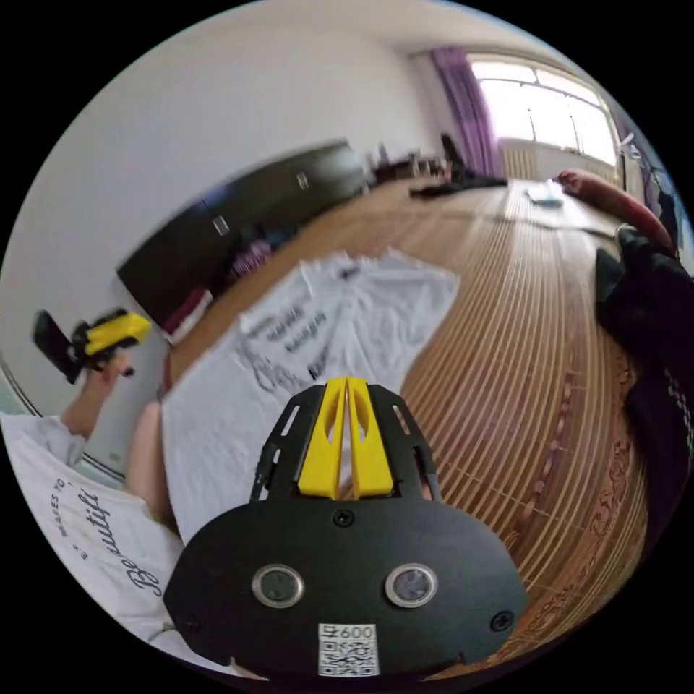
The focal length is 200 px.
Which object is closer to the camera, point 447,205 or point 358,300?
point 358,300

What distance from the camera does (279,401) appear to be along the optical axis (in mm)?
414

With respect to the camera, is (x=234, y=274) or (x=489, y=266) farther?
(x=234, y=274)

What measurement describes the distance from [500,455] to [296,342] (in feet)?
1.568

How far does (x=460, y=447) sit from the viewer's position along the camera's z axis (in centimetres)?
23.1

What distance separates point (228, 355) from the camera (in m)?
0.621

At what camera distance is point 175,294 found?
1.297 m

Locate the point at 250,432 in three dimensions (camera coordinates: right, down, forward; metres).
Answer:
(-0.196, 0.162, 0.390)

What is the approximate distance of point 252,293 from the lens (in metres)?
0.889

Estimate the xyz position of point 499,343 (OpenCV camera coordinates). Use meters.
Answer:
(0.269, -0.022, 0.292)

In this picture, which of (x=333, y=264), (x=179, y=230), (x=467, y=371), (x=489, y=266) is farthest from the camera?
(x=179, y=230)

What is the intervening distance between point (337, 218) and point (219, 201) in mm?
1076

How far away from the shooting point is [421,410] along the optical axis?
0.286 m

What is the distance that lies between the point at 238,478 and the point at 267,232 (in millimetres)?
1901

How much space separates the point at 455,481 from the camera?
20.7 centimetres

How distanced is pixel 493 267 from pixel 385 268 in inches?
11.88

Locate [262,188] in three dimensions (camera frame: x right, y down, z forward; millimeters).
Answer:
(-733, -1518, 1398)

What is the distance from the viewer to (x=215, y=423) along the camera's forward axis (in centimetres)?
44.6

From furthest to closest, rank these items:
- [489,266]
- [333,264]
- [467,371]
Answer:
[333,264] > [489,266] > [467,371]

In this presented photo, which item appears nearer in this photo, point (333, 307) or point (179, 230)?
point (333, 307)

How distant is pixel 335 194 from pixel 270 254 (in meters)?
1.302

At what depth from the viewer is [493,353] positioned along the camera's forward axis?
28.7 cm

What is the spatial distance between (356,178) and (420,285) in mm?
2391
